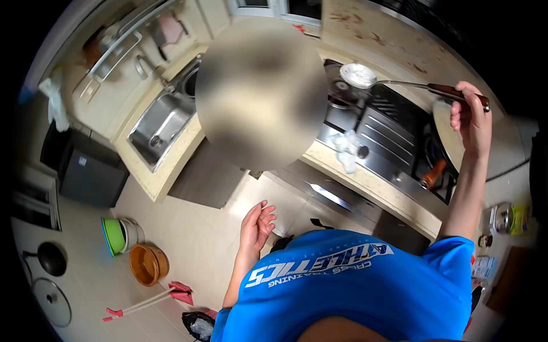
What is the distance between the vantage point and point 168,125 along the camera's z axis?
2.921 ft

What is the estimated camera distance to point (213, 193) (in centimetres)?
105.5

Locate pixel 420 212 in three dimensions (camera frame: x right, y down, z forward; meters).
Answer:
(0.521, 0.129, 0.465)

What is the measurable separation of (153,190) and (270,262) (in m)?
0.582

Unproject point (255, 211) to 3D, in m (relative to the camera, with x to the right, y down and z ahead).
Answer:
(-0.050, 0.083, 0.411)

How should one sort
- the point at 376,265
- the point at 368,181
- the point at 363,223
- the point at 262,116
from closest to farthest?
1. the point at 376,265
2. the point at 368,181
3. the point at 262,116
4. the point at 363,223

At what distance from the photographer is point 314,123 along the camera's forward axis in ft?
2.324

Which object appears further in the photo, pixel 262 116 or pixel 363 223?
pixel 363 223

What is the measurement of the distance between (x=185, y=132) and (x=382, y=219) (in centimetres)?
134.6

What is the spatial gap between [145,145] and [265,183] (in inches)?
37.57

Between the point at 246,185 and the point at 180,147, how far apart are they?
2.621 feet

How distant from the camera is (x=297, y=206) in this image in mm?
1288

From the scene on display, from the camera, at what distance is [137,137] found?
0.743 meters

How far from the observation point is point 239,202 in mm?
1355

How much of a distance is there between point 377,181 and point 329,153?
191 mm

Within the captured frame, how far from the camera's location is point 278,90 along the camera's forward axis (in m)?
0.644

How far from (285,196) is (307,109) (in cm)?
84.6

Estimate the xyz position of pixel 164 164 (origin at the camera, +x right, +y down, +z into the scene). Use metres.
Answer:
(-0.443, -0.050, 0.597)

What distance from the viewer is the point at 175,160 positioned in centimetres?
59.9

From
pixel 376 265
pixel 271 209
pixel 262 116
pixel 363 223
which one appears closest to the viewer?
pixel 376 265

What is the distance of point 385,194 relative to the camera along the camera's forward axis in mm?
500

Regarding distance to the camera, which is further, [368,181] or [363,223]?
[363,223]
